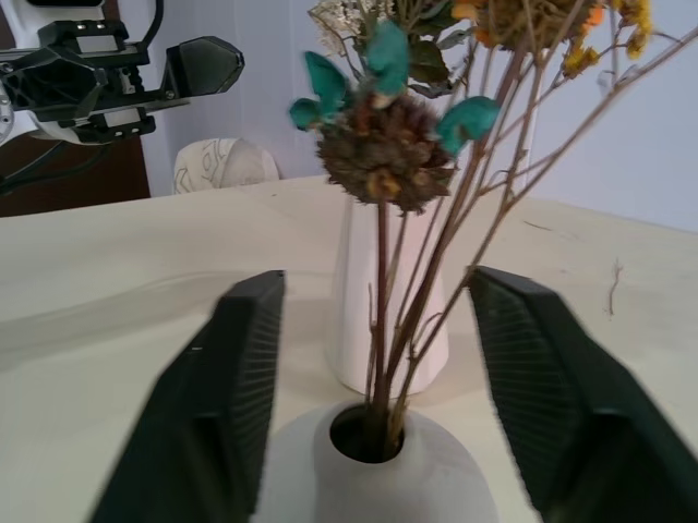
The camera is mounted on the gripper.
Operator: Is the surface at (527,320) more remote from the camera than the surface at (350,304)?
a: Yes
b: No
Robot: b: No
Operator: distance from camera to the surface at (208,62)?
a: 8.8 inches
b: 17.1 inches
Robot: a: 8.8 inches
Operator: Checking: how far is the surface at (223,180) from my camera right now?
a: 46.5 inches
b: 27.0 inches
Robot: a: 46.5 inches
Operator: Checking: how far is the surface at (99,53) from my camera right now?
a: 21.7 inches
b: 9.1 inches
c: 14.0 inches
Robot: b: 9.1 inches
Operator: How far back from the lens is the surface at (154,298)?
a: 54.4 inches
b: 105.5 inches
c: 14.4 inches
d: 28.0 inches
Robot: c: 14.4 inches
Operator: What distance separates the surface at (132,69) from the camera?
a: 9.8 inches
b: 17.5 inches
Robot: a: 9.8 inches
